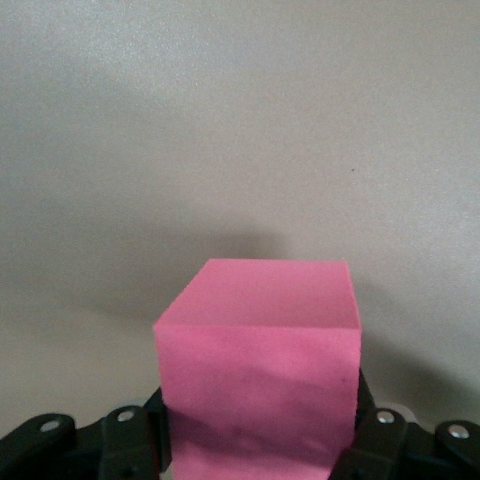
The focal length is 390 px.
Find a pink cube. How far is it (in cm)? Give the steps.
Position in the image: (258, 340)
Edges: (160, 369), (358, 369)
Span in the image = 358 − 160 = 198 px
Actual span ≈ 5.6 cm
Distance = focal length × actual span / span in the image = 390 × 5.6 / 198 = 11.0 cm
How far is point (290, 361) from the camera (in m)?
0.107
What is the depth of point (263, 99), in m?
0.199
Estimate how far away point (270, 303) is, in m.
0.120
